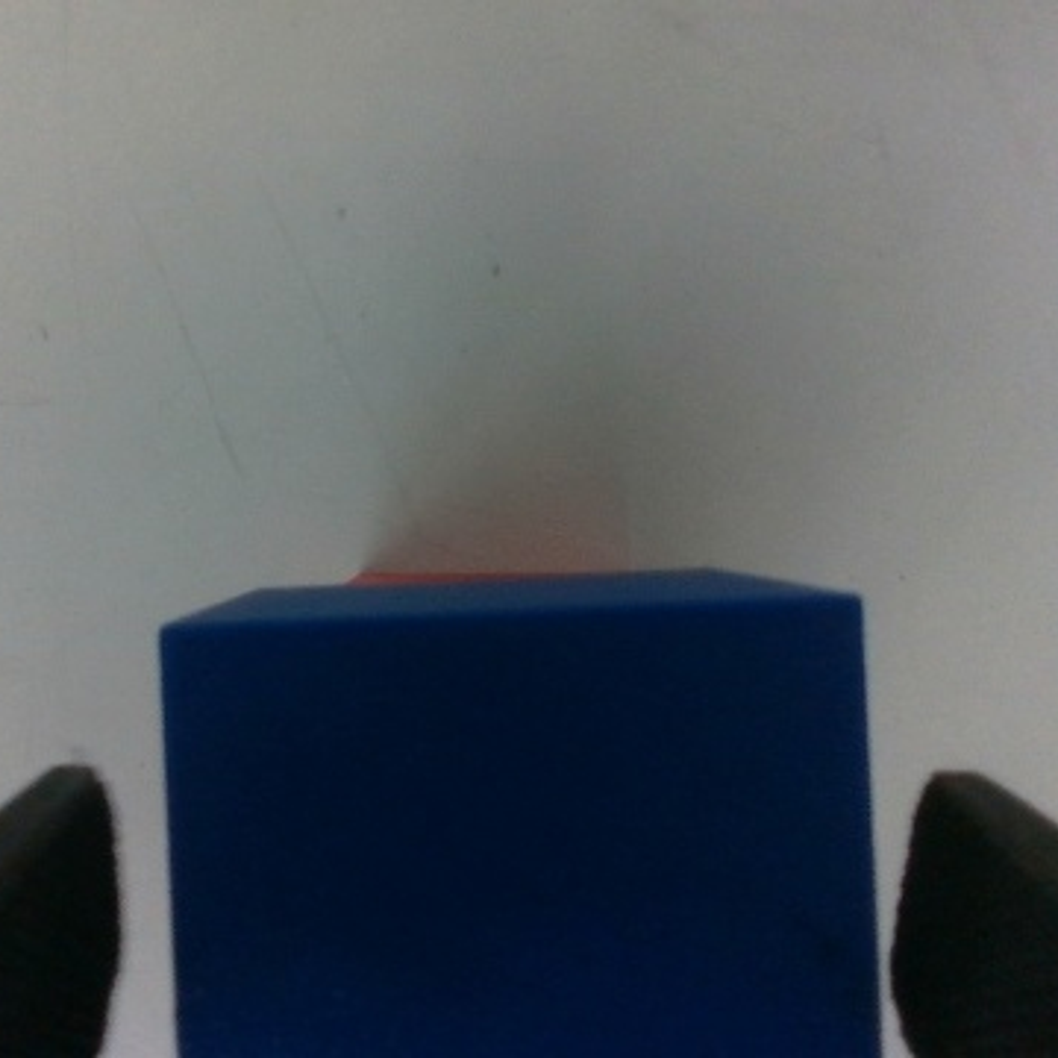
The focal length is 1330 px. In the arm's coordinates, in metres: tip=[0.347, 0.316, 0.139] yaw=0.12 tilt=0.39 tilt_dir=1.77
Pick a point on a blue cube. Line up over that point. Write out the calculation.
Blue cube: at (515, 809)
Where the gripper would land: (499, 861)
Error right in the image ≈ 0.002 m
Error up in the image ≈ 0.005 m
Image right, in the arm's axes = (cos(yaw), sin(yaw)) = (cos(0.12), sin(0.12)) = (0.993, 0.120)
Image up, in the arm's axes = (-sin(yaw), cos(yaw)) = (-0.120, 0.993)
Move = error right × image right + error up × image up = 0.002 × (0.993, 0.120) + 0.005 × (-0.120, 0.993) = (0.001, 0.005) m
Target = tip + move = (0.347, 0.316) + (0.001, 0.005) = (0.348, 0.321) m
Length of the move = √(0.001² + 0.005²) = 0.005 m
Lined up already (within 0.02 m)? 0.005 < 0.02, so yes
